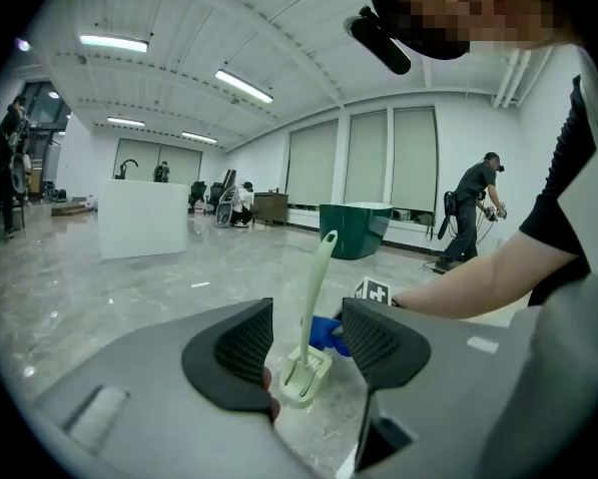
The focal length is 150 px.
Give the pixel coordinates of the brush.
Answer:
(311, 300)

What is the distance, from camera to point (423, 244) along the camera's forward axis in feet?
6.050

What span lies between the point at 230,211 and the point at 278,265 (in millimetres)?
1807

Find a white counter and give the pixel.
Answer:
(140, 218)

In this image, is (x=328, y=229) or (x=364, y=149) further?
(x=364, y=149)

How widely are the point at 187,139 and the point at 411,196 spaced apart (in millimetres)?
7374

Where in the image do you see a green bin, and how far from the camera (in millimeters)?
(354, 228), 1285 millimeters

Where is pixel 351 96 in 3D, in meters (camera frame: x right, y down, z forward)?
(0.962, -2.734, 2.059)

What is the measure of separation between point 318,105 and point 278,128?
59.40 inches

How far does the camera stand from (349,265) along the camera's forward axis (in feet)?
4.230

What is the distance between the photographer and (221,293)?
0.710 m

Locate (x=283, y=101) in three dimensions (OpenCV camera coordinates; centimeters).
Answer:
(-39.3, -307.6, 260.3)

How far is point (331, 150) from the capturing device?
288.4cm

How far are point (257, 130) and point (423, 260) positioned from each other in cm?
532.7

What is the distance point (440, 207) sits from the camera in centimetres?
172.0

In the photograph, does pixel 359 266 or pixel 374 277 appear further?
pixel 359 266

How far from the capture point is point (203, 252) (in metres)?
1.231

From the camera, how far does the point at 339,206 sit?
4.119ft

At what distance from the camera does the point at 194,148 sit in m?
4.782

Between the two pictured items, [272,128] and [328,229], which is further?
[272,128]
